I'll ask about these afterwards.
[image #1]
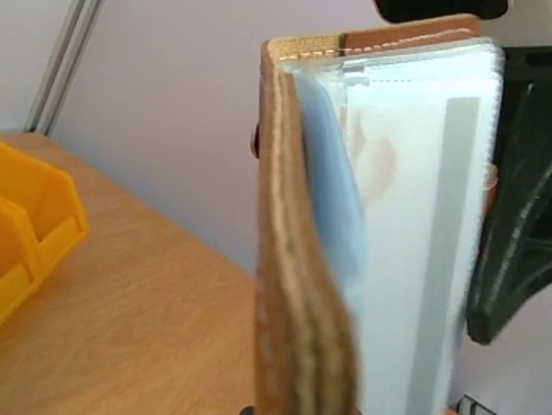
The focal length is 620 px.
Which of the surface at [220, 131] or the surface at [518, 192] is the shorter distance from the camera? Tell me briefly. The surface at [518, 192], it seems.
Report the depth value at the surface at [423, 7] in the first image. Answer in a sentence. It's roughly 19.4cm from the lens.
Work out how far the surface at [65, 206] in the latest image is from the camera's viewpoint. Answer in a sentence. The depth is 63.7cm.
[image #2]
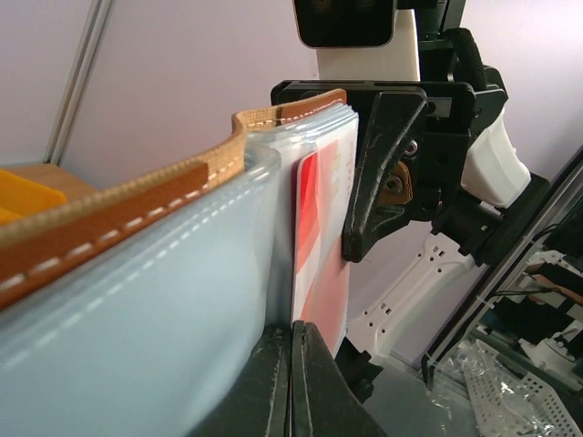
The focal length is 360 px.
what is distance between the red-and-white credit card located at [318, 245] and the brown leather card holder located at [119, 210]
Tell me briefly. Just about 5.9cm.
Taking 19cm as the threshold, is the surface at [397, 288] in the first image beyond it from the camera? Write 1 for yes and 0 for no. 0
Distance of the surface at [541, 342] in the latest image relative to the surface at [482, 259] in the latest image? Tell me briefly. Around 106.3cm.
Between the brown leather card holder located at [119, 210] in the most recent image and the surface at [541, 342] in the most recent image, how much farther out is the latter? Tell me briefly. Just about 117.0cm.
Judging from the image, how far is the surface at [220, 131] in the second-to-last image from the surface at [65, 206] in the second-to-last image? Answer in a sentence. They're about 26.9cm apart.
